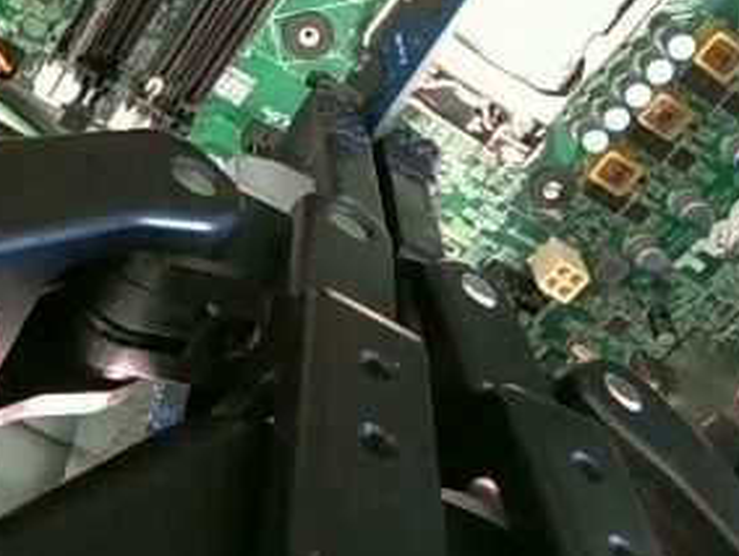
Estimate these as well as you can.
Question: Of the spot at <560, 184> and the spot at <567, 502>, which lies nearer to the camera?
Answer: Comparing the spot at <560, 184> with the spot at <567, 502>, the nearer to the camera is the spot at <567, 502>.

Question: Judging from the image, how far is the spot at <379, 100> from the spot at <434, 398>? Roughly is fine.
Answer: A string stretched from the spot at <379, 100> to the spot at <434, 398> would measure 7 centimeters.

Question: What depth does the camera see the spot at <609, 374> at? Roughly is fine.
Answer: Relative to the camera, the spot at <609, 374> sits at a depth of 13 centimeters.

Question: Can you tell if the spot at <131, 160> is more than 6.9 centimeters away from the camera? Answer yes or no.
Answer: Yes.

